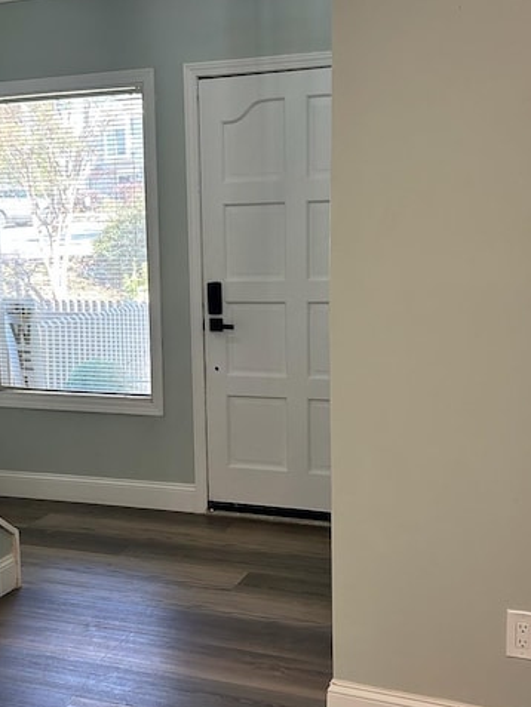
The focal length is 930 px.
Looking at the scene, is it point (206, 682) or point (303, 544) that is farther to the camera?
point (303, 544)

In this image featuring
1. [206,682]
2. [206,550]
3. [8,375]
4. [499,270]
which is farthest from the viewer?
[8,375]

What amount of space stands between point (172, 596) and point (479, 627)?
4.84ft

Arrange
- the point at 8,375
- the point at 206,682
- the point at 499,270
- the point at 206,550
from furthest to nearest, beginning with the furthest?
the point at 8,375
the point at 206,550
the point at 206,682
the point at 499,270

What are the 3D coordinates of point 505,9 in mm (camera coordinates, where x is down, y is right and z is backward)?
(-827, 574, -2287)

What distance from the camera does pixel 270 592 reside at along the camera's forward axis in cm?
366

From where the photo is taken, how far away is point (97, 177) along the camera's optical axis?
4.62 meters

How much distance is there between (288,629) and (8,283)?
8.26 feet

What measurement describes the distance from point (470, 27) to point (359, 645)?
1.66 metres

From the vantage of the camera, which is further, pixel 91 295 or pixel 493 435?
pixel 91 295

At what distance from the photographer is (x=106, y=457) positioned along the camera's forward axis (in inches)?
189

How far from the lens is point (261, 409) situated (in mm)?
4495

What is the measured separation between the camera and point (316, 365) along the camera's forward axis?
436cm

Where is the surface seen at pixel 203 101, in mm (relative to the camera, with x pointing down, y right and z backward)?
(-1178, -290, -4362)

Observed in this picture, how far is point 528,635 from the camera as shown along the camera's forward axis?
2433mm

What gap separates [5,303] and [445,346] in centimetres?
310

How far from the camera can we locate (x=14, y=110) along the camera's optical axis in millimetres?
4713

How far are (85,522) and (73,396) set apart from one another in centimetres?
67

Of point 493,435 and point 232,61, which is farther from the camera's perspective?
point 232,61

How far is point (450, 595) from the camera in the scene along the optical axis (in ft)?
8.21

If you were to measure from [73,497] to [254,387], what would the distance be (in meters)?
1.19

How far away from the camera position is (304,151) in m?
4.26

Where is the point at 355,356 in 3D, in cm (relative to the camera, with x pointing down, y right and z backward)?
(1, 24, -252)
